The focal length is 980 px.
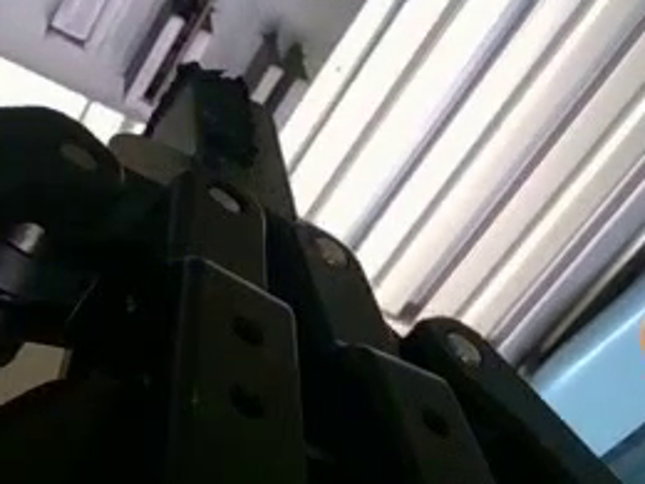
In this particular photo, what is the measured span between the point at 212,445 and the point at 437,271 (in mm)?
332

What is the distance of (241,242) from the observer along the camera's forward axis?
0.11 meters

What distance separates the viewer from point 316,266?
12.2 centimetres

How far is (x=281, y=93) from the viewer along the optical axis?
318mm

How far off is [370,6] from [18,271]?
0.823 ft

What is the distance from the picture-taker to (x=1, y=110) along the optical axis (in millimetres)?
105

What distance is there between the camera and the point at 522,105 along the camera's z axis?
363 millimetres

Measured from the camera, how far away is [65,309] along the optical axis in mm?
106

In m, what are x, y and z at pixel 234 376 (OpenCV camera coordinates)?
(-0.008, 0.011, 0.085)

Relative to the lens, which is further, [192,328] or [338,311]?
[338,311]

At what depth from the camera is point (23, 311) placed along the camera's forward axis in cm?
10.4

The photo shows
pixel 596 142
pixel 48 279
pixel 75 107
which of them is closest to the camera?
pixel 48 279

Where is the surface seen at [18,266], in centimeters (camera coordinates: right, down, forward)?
(-3.2, 0.3, 10.1)

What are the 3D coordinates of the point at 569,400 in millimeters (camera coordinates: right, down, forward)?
(94, 61, 402)

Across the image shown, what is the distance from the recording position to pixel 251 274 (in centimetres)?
10.7

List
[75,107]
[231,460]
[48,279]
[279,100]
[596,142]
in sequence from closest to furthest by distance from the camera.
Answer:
[231,460] < [48,279] < [279,100] < [75,107] < [596,142]

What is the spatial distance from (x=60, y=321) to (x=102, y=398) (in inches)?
0.88

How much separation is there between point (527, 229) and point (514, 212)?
0.038 ft

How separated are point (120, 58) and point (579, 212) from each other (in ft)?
0.61

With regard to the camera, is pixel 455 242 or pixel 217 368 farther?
pixel 455 242

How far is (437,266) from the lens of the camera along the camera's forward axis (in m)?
0.40

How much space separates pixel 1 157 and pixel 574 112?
29.7 cm

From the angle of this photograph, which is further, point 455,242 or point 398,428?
point 455,242
